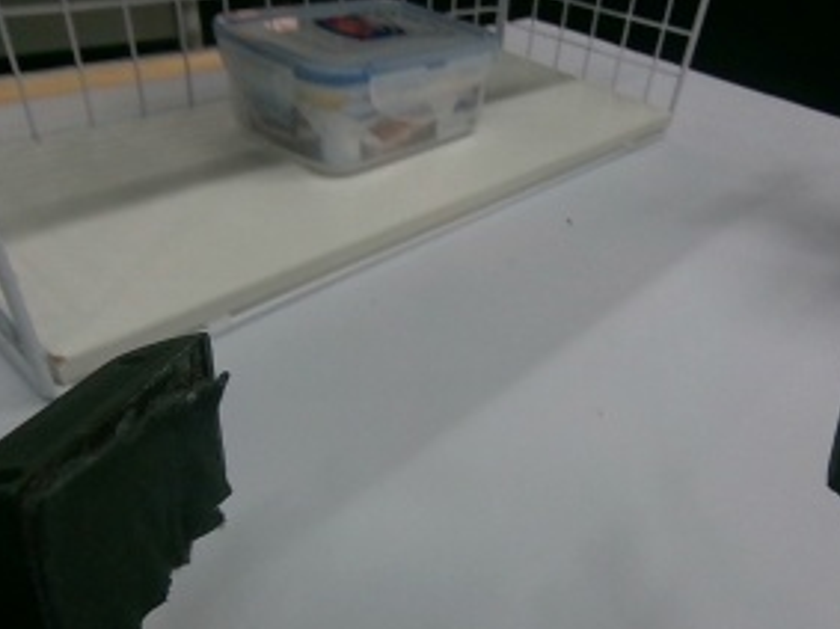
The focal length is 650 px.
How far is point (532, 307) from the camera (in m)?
0.262
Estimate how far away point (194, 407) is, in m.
0.082
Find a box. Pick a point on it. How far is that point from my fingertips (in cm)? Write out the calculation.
Where the fingertips would meet: at (521, 384), depth ≈ 11.4 cm
Box: at (357, 72), depth ≈ 26.6 cm
Forward = object depth - fingertip depth = 26.6 - 11.4 = 15.2 cm
Right of the fingertips ≈ -5.5 cm
Down from the fingertips ≈ -11.9 cm
Total distance = √(forward² + right² + down²) = √(15.2² + (-5.5)² + (-11.9)²) = 20.1 cm
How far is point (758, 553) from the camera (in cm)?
18.1
